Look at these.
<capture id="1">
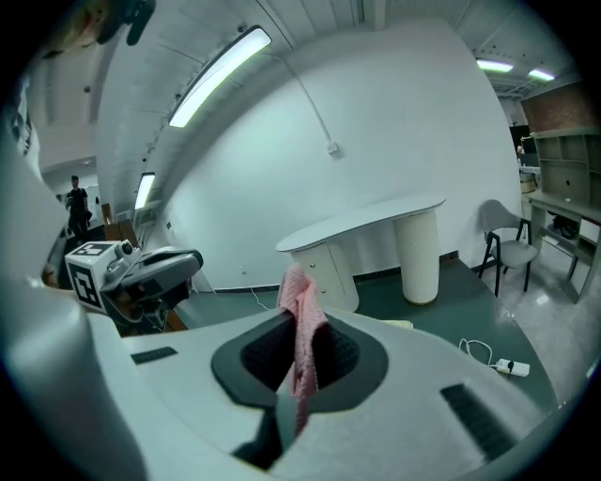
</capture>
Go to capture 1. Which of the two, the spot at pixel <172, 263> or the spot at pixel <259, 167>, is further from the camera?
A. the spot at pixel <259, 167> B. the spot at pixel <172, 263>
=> A
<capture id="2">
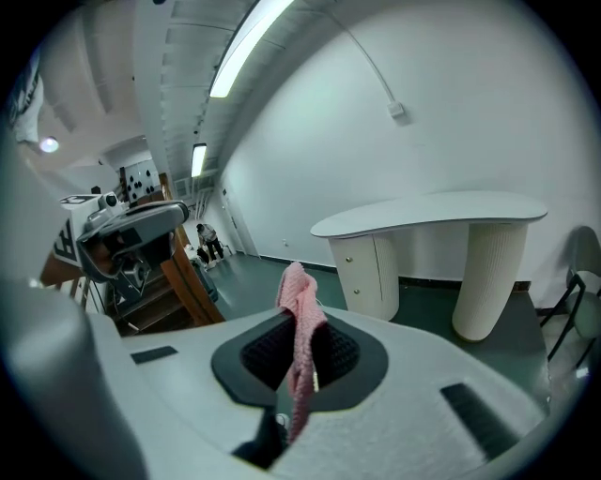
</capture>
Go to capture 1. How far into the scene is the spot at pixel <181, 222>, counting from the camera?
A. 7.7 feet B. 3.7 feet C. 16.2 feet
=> A
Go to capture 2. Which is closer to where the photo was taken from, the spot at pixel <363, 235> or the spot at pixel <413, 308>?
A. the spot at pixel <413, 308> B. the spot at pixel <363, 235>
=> B
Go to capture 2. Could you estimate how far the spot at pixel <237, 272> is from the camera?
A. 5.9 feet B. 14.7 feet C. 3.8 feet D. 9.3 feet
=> D
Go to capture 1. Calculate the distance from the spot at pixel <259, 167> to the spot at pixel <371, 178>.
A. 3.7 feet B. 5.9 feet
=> A
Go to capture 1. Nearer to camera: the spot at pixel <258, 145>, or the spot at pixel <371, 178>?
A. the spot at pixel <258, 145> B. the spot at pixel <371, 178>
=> B
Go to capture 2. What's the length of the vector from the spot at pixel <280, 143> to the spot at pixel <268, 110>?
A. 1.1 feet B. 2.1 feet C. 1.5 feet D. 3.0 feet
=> C
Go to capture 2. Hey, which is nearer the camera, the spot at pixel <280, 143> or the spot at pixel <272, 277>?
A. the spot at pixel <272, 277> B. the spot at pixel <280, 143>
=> B
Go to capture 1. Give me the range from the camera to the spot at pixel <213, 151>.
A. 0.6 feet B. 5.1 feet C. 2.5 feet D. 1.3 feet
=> B
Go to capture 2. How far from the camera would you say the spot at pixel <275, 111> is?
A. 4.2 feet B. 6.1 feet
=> A
